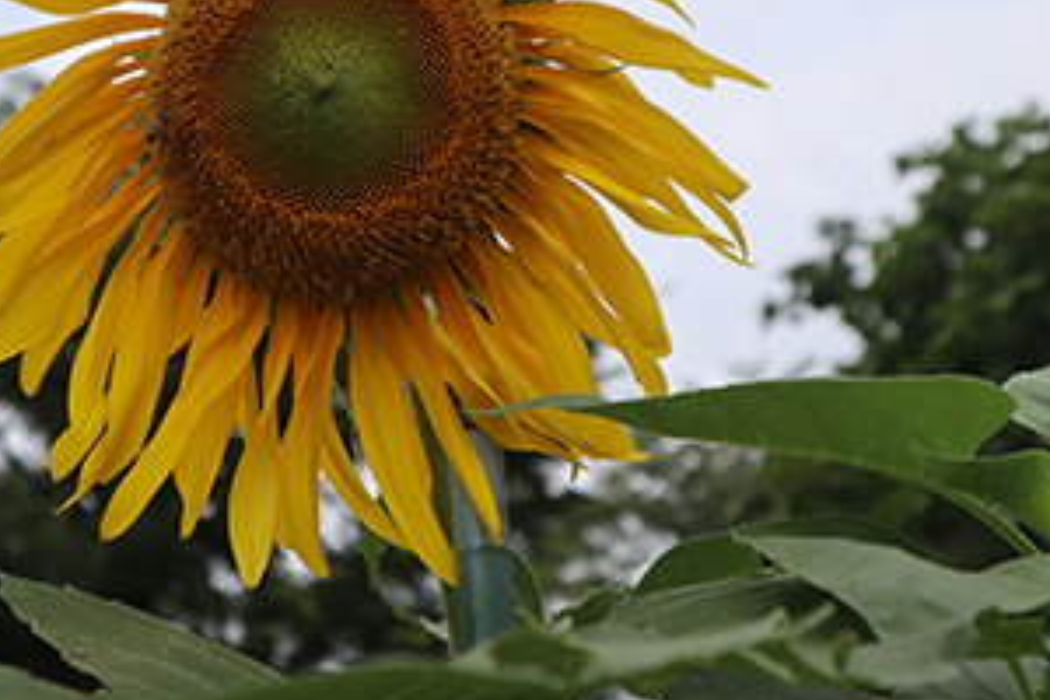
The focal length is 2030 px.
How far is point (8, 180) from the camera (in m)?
0.638
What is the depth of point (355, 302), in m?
0.656
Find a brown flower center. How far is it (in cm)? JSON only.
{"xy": [334, 103], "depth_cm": 66.6}
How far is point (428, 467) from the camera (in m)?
0.618
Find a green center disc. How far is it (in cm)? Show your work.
Position in the image: (330, 92)
Edges: (229, 113), (428, 68)
Apparent size = sqrt((428 - 229)^2 + (113 - 68)^2) = 204 px
True size ≈ 6.7 cm
Distance from the camera = focal length * true size / apparent size = 2030 * 6.7 / 204 = 66.7 cm
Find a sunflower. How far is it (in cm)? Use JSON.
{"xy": [330, 145], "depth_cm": 66.6}
